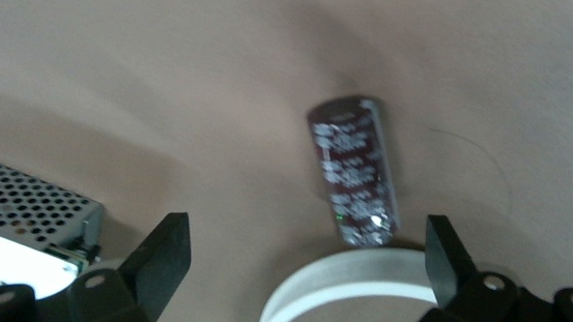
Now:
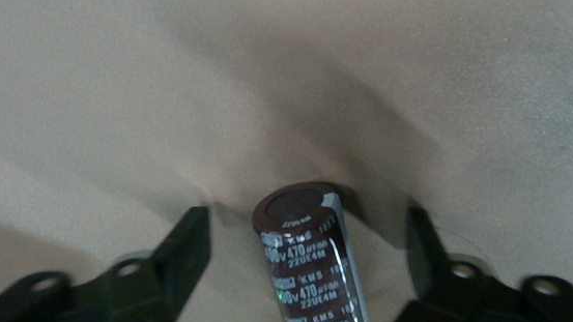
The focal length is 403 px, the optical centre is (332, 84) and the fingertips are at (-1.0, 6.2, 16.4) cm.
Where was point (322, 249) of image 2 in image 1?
[362, 139]
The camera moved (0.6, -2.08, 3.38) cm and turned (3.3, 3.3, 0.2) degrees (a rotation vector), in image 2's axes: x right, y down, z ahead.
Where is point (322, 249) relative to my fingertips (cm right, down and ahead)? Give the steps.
Same point in image 1: (362, 139)
Lens distortion: small
Without the rotation = (362, 139) rotated by (-3.3, -3.3, -0.2) degrees = (339, 163)
Parallax in y = 163 - 249 = -86 px
Pixels from centre = 163 - 84 = 79 px
Depth = (focal length * move down - pixels from centre * move ahead) / parallax = (403 * (-2.08) - 79 * 3.38) / (-86) = (-838.24 - 267.02) / (-86) = -1105.26 / (-86) = 12.9 cm
Right of the camera = (x - centre x) * depth / focal length = (322 - 332) * 12.9 / 403 = -0.3 cm
Down from the camera = (y - centre y) * depth / focal length = (249 - 84) * 12.9 / 403 = 5.3 cm
From the fingertips = (right, down, depth) - fingertips = (-0.3, 5.3, 12.9) - (-1.0, 6.2, 16.4) = (0.7, -0.9, -3.5) cm
Between the fingers? maybe
